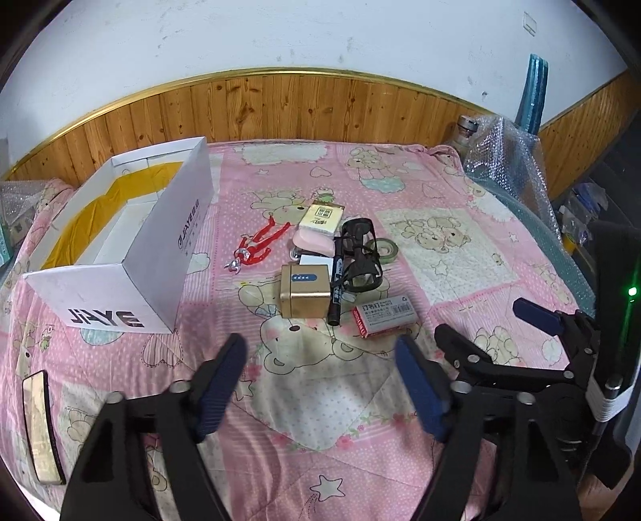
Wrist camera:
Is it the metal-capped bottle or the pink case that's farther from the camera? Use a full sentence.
Between the metal-capped bottle and the pink case, the one lying at greater depth is the metal-capped bottle.

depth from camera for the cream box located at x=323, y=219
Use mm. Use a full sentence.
The range from the camera to the cream box located at x=323, y=219 is 369 mm.

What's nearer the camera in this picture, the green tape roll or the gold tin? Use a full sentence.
In the depth comparison of the green tape roll and the gold tin, the closer one is the gold tin.

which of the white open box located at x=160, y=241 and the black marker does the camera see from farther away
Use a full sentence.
From the camera's viewpoint, the farther of the white open box located at x=160, y=241 and the black marker is the black marker.

